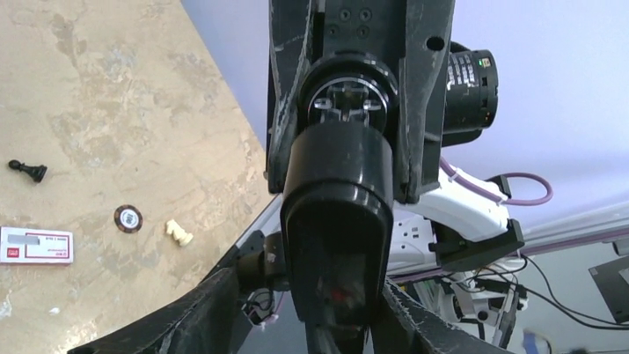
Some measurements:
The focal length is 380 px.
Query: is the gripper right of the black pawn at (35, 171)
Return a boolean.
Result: True
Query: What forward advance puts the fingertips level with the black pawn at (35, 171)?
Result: Something like 235 millimetres.
